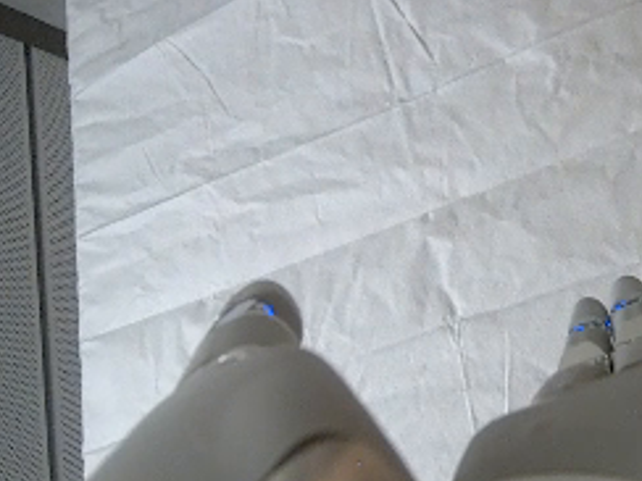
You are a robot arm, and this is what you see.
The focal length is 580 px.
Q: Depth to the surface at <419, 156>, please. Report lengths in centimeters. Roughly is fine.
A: The camera sees the surface at <419, 156> at a depth of 63 centimeters.
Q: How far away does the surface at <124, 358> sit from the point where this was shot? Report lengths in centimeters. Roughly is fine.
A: Seen from the camera, the surface at <124, 358> lies at a depth of 82 centimeters.
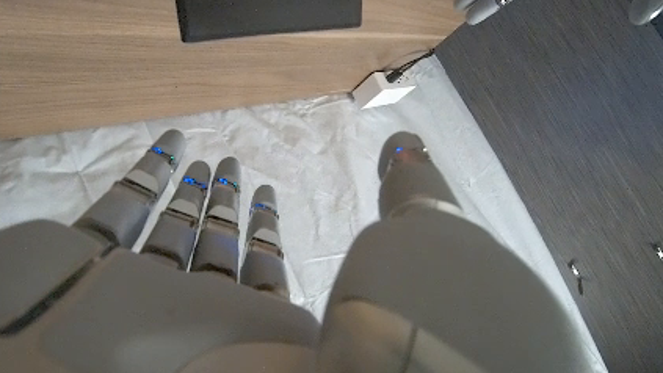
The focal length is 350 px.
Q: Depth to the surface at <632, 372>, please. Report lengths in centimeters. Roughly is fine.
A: The camera sees the surface at <632, 372> at a depth of 181 centimeters.
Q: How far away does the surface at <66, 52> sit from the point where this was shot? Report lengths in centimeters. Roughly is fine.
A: Seen from the camera, the surface at <66, 52> lies at a depth of 30 centimeters.
